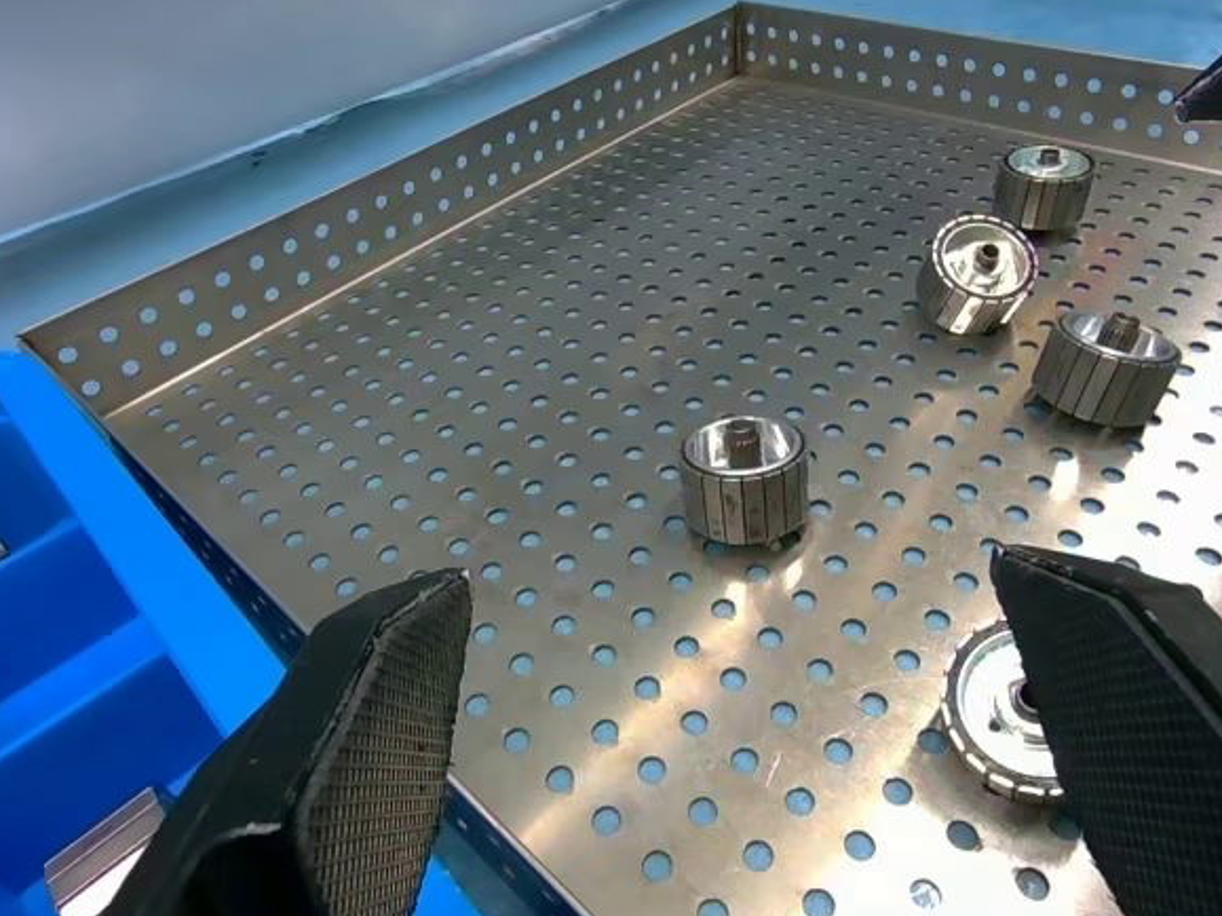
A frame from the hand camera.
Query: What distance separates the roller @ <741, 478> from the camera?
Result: 22.5cm.
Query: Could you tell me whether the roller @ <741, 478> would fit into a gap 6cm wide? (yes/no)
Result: Yes.
